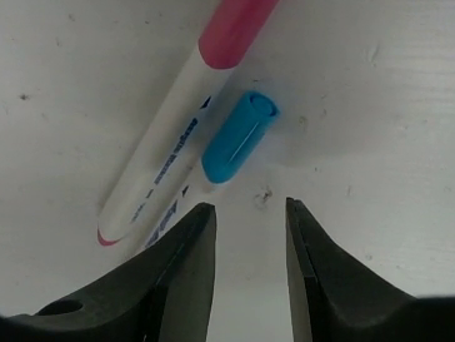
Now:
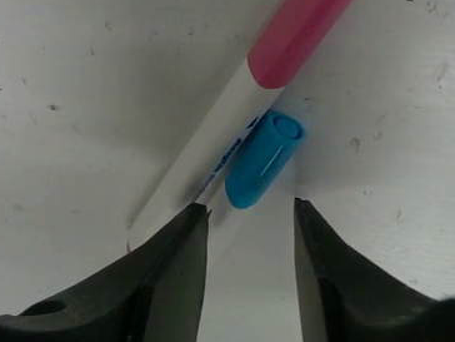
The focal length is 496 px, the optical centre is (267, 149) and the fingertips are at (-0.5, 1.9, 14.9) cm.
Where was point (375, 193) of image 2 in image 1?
[325, 169]
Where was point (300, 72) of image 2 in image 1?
[247, 53]
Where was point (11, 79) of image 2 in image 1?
out of view
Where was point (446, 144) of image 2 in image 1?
[386, 120]
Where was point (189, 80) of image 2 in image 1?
[147, 66]
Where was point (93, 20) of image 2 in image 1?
[58, 12]
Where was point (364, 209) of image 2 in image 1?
[316, 186]
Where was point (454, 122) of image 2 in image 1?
[390, 98]
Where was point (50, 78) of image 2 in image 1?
[20, 69]
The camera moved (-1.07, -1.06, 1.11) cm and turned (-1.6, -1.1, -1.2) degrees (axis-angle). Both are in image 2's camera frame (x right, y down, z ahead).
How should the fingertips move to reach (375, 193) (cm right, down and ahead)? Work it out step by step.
Same point in image 1: (325, 169)
Lens distortion: small
Corrected for the turn = (325, 169) rotated by (1.6, 1.1, 1.2) degrees = (334, 156)
Disparity in x = 334 - 375 = -41 px
Pixels from centre = 334 - 267 = 67 px
Depth = (focal length * move right - pixels from centre * move ahead) / disparity = (496 * (-1.07) - 67 * 1.11) / (-41) = (-530.72 - 74.37) / (-41) = -605.09 / (-41) = 14.8 cm
Right of the camera = (x - centre x) * depth / focal length = (375 - 267) * 14.8 / 496 = 3.2 cm
Down from the camera = (y - centre y) * depth / focal length = (193 - 149) * 14.8 / 496 = 1.3 cm
Offset = (right, down, depth) - fingertips = (3.2, 1.3, 14.8) - (-0.5, 1.9, 14.9) = (3.7, -0.6, -0.1) cm
Between the fingers? maybe
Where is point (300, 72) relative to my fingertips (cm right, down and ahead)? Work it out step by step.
Same point in image 1: (247, 53)
Lens distortion: small
Corrected for the turn = (247, 53) rotated by (1.6, 1.1, 1.2) degrees = (259, 38)
Disparity in x = 259 - 300 = -41 px
Pixels from centre = 259 - 267 = -8 px
Depth = (focal length * move right - pixels from centre * move ahead) / disparity = (496 * (-1.07) - (-8) * 1.11) / (-41) = (-530.72 - (-8.88)) / (-41) = -521.84 / (-41) = 12.7 cm
Right of the camera = (x - centre x) * depth / focal length = (300 - 267) * 12.7 / 496 = 0.8 cm
Down from the camera = (y - centre y) * depth / focal length = (72 - 149) * 12.7 / 496 = -2.0 cm
Offset = (right, down, depth) - fingertips = (0.8, -2.0, 12.7) - (-0.5, 1.9, 14.9) = (1.3, -3.9, -2.2) cm
Between the fingers? no
